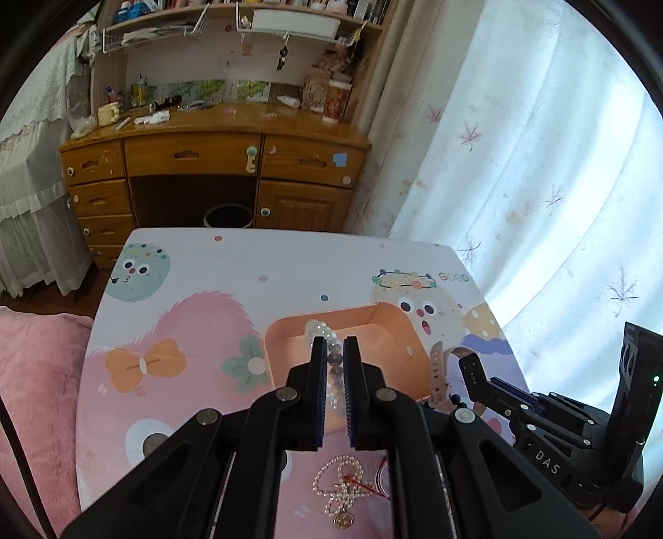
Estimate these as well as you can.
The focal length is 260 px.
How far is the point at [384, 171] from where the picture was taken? 69cm.
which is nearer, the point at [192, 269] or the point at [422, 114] The point at [192, 269].
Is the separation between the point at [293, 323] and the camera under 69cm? Yes.
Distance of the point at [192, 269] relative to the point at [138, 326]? 12cm.
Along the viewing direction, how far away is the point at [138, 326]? 25cm.
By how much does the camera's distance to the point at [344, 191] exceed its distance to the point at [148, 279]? 57cm.
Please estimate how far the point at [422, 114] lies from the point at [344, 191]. 42cm.
